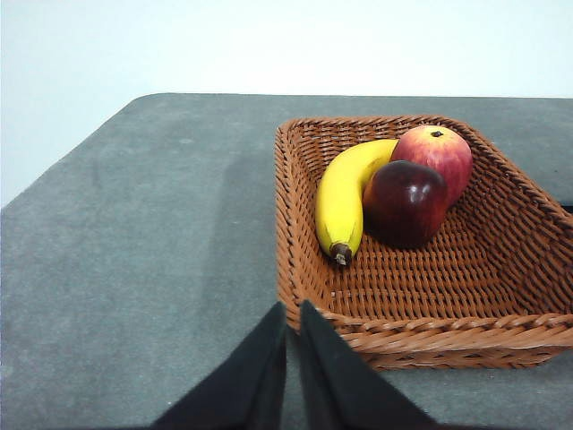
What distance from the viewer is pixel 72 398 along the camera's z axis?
22.6cm

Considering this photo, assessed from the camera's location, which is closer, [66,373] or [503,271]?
[66,373]

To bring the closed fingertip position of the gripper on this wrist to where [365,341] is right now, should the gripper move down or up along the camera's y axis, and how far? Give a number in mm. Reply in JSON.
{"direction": "down", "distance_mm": 28}

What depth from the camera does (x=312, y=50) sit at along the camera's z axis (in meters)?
0.677

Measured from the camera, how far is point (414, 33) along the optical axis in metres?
0.660

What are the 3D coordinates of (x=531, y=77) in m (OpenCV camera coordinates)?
(0.404, -0.234, 0.693)

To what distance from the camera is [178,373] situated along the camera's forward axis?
0.789ft

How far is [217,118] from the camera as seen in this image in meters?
0.615

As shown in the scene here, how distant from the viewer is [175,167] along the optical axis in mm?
473

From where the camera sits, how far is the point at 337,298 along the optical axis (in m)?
0.277

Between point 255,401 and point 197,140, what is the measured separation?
1.644 feet

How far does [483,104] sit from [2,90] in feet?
2.677

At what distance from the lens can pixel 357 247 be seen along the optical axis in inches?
11.49

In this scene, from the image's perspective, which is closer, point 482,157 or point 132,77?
point 482,157

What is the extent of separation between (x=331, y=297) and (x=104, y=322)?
153mm

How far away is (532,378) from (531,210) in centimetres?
11.5

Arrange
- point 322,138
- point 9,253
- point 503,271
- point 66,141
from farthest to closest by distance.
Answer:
point 66,141
point 322,138
point 9,253
point 503,271

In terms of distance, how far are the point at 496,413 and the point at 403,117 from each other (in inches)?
11.57

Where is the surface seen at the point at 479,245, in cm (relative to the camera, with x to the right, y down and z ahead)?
(14.9, 2.5, 32.6)

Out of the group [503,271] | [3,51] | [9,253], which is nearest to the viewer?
[503,271]

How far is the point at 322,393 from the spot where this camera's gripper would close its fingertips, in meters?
0.041

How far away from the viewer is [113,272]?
31.6cm

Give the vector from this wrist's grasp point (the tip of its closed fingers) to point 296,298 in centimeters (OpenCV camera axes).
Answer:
(0.1, 1.2, 7.9)

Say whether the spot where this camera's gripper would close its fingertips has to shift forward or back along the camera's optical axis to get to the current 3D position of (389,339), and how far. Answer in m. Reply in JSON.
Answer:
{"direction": "forward", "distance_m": 0.064}

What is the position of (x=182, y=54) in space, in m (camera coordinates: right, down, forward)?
(-0.186, -0.269, 0.683)

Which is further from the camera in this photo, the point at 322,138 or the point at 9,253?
the point at 322,138

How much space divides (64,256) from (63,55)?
496 millimetres
